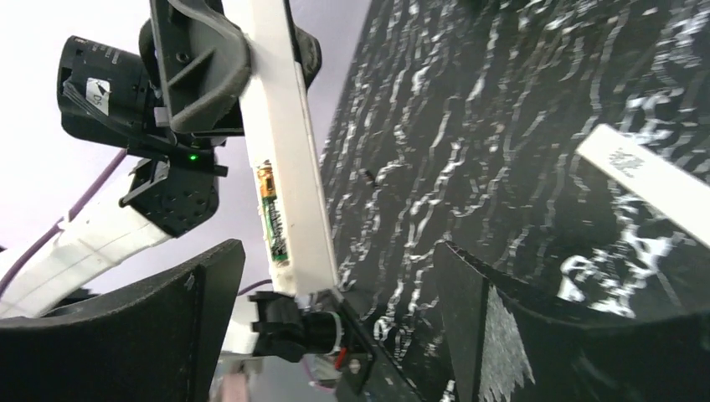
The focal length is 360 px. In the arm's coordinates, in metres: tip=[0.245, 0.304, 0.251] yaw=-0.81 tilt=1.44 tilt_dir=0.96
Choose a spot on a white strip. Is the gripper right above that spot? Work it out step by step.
White strip: pixel (669, 188)
Where the gripper would land: (613, 302)
Error right in the image ≈ 0.058 m
Error up in the image ≈ 0.066 m
Image right, in the arm's axes = (cos(yaw), sin(yaw)) = (cos(-0.81), sin(-0.81)) = (0.689, -0.724)
Image up, in the arm's axes = (-sin(yaw), cos(yaw)) = (0.724, 0.689)
Move = error right · image right + error up · image up = 0.058 · (0.689, -0.724) + 0.066 · (0.724, 0.689) = (0.088, 0.003) m
New position = tip + move = (0.245, 0.304) + (0.088, 0.003) = (0.333, 0.307) m
Distance to move = √(0.088² + 0.003²) = 0.088 m
Lined up (within 0.02 m)? 0.088 ≥ 0.02, so no
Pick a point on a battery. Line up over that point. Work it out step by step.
Battery: pixel (264, 173)
Where the gripper would land: (613, 302)
Error right in the image ≈ -0.017 m
Error up in the image ≈ 0.034 m
Image right, in the arm's axes = (cos(yaw), sin(yaw)) = (cos(-0.81), sin(-0.81)) = (0.689, -0.724)
Image up, in the arm's axes = (-sin(yaw), cos(yaw)) = (0.724, 0.689)
Move = error right · image right + error up · image up = -0.017 · (0.689, -0.724) + 0.034 · (0.724, 0.689) = (0.013, 0.036) m
New position = tip + move = (0.245, 0.304) + (0.013, 0.036) = (0.258, 0.340) m
Distance to move = √(0.013² + 0.036²) = 0.038 m
Lined up to begin with (within 0.02 m)? 0.038 ≥ 0.02, so no
